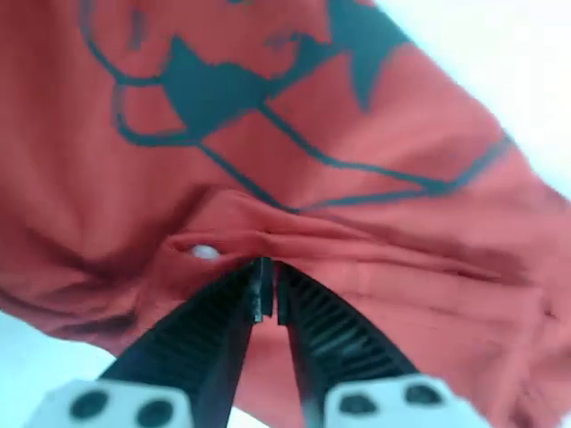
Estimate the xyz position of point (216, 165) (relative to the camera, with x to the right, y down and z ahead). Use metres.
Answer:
(-0.021, -0.015, 0.125)

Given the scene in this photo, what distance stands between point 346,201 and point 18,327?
0.397 feet

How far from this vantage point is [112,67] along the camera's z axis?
4.62 inches

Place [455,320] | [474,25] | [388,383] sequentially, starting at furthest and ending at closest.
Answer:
1. [455,320]
2. [474,25]
3. [388,383]

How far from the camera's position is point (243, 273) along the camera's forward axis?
0.392ft

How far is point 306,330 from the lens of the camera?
9.6 cm

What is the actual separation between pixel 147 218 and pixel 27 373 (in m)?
0.078

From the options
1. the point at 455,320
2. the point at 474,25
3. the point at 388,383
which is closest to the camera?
the point at 388,383

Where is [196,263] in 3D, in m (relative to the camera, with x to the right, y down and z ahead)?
(-0.029, 0.016, 0.131)

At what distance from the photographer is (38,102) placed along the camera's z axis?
0.118m

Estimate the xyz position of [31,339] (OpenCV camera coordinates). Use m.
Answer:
(-0.089, 0.044, 0.144)

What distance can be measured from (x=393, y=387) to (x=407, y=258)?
0.210 ft

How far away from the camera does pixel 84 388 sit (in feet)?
0.245

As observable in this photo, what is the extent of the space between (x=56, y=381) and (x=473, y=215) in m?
0.157

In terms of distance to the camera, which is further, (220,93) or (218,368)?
(220,93)

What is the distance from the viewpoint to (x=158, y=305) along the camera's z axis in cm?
13.3

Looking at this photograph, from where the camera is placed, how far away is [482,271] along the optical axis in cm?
13.6

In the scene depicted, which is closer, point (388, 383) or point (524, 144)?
point (388, 383)

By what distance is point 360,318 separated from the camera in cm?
9.9

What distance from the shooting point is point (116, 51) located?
0.381ft

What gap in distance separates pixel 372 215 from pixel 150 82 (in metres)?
0.078

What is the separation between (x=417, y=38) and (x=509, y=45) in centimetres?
2.6

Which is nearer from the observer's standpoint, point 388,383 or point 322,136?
point 388,383
